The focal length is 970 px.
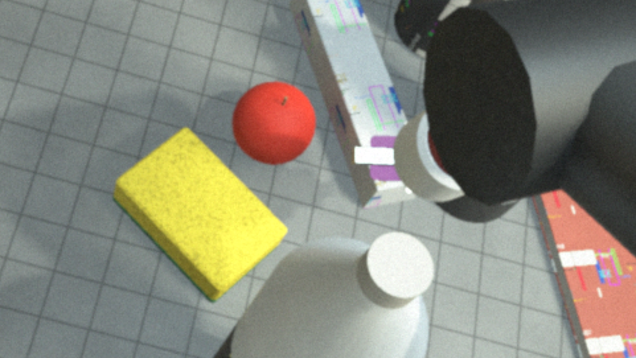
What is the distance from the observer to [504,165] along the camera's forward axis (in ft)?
1.477

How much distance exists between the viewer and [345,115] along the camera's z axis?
789mm

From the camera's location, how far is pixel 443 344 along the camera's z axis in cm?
76.0

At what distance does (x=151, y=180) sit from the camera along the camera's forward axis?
2.338 ft

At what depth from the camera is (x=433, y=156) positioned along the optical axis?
58.5cm

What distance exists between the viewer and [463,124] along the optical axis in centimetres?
47.5

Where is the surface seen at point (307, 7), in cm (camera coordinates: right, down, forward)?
(-0.9, -14.5, 82.1)

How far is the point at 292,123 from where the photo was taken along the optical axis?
0.739m

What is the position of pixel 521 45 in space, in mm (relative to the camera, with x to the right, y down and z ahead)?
(87, -57, 426)

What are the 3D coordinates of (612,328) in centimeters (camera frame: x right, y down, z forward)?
(23.3, 11.8, 79.1)

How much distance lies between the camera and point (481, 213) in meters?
0.797

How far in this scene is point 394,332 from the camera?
1.476 ft
